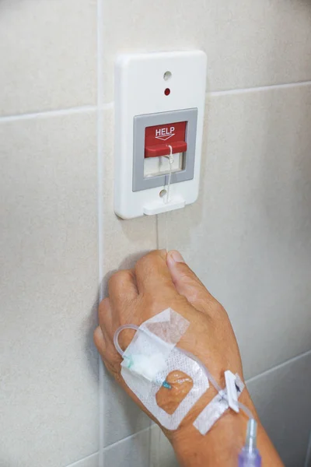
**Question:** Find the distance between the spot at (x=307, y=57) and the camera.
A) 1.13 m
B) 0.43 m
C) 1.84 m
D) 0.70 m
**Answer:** D) 0.70 m

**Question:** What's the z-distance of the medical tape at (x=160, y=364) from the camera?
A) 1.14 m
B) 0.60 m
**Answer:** B) 0.60 m

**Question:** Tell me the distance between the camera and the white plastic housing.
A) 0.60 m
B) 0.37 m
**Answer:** A) 0.60 m

